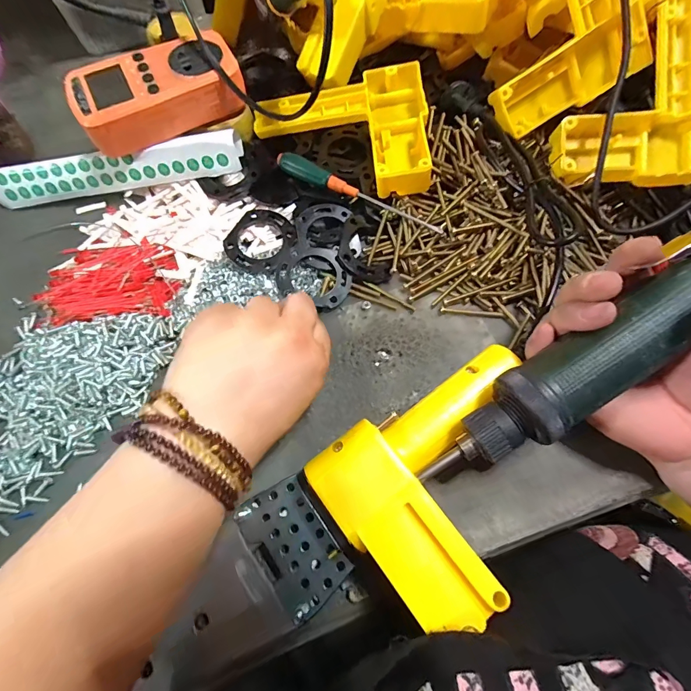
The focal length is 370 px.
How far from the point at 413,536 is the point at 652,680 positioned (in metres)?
0.104

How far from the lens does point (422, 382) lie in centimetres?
26.3

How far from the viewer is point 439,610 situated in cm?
17.5

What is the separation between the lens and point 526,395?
18.4cm

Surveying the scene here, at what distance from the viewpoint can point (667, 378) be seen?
0.690ft

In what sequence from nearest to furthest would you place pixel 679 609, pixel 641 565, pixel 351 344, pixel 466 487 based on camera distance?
pixel 679 609, pixel 641 565, pixel 466 487, pixel 351 344

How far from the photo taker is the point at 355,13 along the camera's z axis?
0.317 meters

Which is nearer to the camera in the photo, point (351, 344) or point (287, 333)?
point (287, 333)

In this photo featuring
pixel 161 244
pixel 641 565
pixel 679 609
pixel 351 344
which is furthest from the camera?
pixel 161 244

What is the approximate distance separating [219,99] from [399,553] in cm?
35.1

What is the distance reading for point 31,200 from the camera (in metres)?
0.330

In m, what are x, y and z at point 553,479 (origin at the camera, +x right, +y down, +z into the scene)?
(0.138, 0.089, 0.244)

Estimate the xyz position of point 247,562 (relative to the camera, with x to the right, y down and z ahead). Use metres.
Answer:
(-0.056, 0.124, 0.209)

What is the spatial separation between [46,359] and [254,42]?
395mm

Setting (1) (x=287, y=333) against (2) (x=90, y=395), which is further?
(2) (x=90, y=395)

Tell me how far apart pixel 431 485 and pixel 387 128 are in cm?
29.0

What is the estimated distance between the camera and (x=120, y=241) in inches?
12.30

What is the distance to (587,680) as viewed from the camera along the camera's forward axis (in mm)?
156

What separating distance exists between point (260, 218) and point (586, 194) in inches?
10.35

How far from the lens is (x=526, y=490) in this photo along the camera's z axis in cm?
24.2

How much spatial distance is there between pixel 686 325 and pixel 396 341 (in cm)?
16.0

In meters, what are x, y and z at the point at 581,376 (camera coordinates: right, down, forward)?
(0.117, 0.015, 0.182)

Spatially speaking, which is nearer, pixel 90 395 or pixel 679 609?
pixel 679 609
